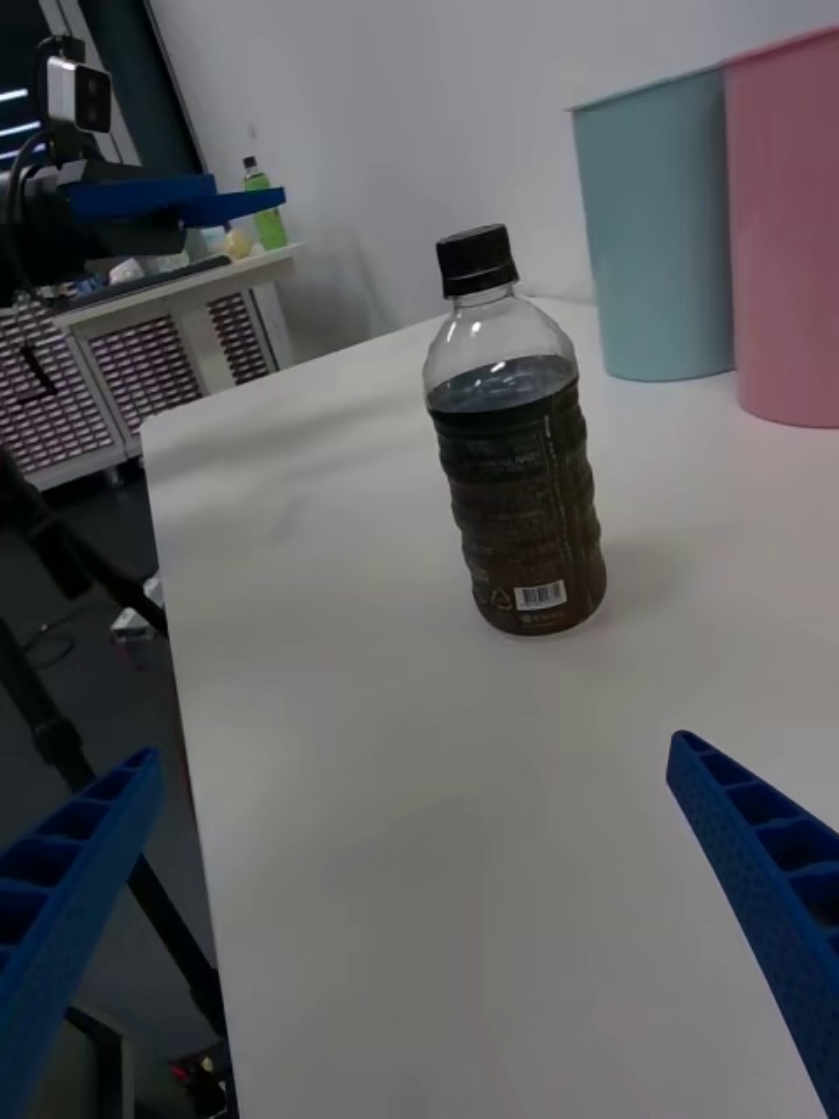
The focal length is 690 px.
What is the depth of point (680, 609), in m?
0.33
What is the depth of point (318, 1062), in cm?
19.6
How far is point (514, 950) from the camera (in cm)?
21.0
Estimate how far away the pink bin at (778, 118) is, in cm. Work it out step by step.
Actual span ≈ 21.5 cm
Edges: (782, 44), (782, 422)
Span in pixels = 422 - 44 = 378 px
Distance from the camera = focal length · actual span / span in pixels = 690 · 21.5 / 378 = 39.2 cm
